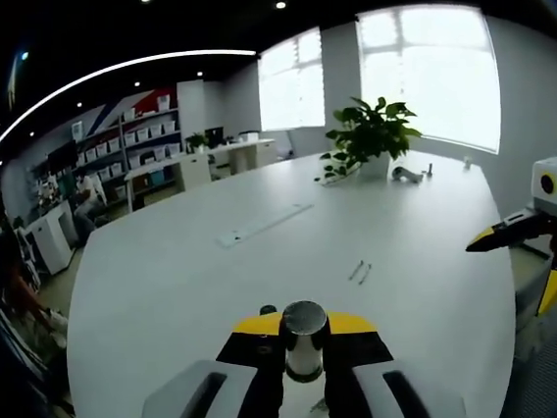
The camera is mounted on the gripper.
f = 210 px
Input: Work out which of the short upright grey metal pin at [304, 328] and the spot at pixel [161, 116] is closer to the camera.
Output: short upright grey metal pin at [304, 328]
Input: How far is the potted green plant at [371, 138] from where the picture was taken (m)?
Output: 0.77
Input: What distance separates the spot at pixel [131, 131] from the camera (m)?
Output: 3.72
